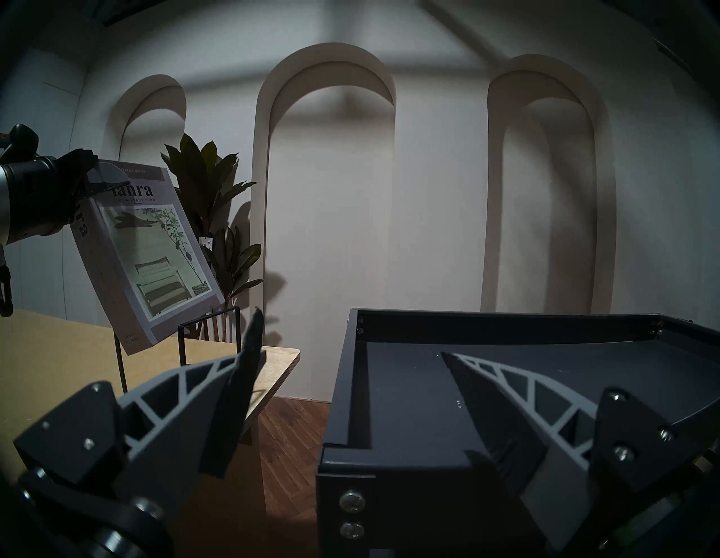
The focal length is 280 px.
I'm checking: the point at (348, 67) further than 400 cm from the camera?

nope

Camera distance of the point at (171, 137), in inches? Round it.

68 in

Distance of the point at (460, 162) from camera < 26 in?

nope

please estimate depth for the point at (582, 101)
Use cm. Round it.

141 cm

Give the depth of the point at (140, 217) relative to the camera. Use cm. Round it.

30 cm

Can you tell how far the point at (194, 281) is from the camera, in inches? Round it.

14 in

